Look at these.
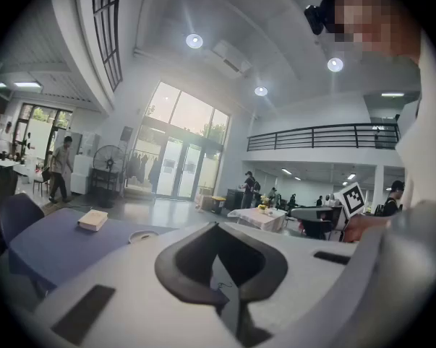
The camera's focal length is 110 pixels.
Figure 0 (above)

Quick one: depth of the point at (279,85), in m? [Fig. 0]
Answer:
About 3.54m from the camera.
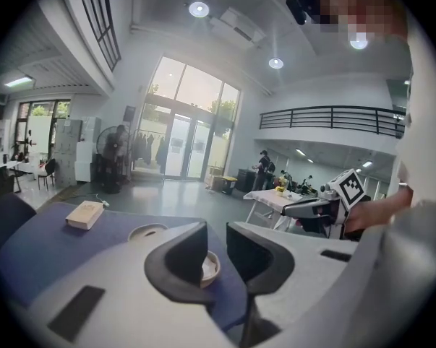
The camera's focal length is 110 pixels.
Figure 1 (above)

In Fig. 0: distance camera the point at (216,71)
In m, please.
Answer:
I'd estimate 3.64m.
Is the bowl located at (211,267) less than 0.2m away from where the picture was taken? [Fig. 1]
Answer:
Nope
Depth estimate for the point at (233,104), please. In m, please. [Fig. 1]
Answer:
It's roughly 4.44m from the lens.
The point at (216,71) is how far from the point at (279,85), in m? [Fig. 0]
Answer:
I get 2.80m.
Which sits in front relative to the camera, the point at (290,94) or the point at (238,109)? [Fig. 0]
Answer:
The point at (290,94), by the look of it.
